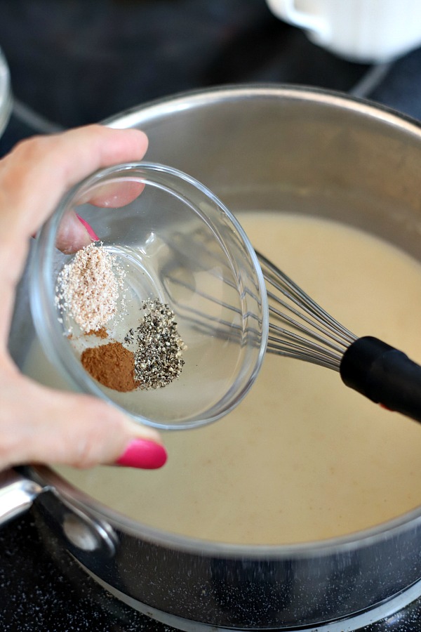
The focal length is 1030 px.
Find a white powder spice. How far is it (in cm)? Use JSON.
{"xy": [90, 287], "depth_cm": 32.2}
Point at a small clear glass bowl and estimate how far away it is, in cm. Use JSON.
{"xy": [172, 274], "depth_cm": 36.6}
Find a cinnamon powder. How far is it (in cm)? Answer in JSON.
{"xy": [111, 366], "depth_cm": 32.1}
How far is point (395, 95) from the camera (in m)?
0.486
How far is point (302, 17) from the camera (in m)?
0.470
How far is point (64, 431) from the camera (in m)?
0.282
